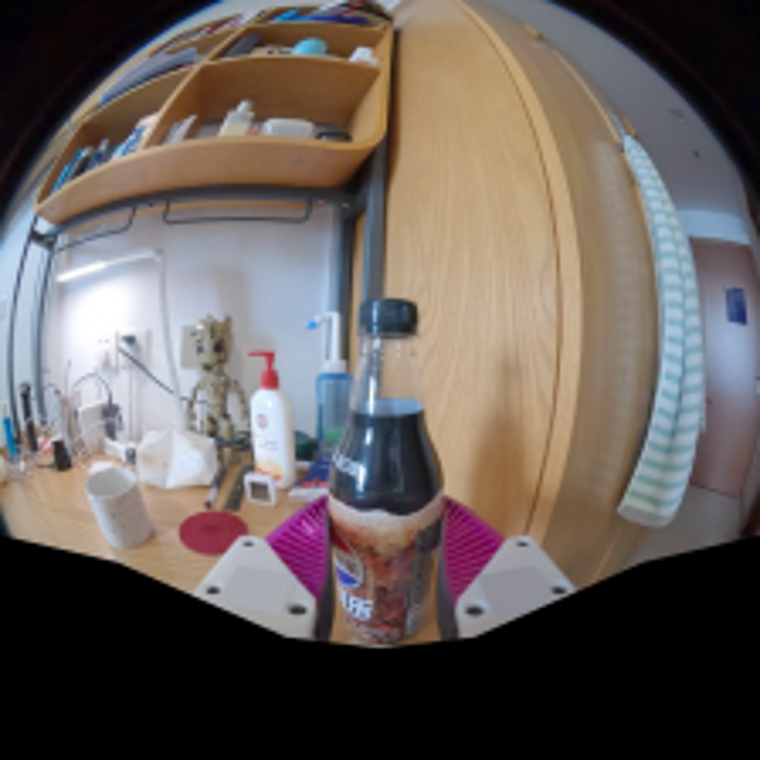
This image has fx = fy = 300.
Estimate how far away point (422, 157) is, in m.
0.34
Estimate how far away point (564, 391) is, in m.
0.19
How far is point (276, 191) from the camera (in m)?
0.45
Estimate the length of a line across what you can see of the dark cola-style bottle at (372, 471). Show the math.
Physical size ≈ 4.1 cm
Edge pixels: (330, 471), (439, 471)
Size in the image = 439 - 330 = 109 px
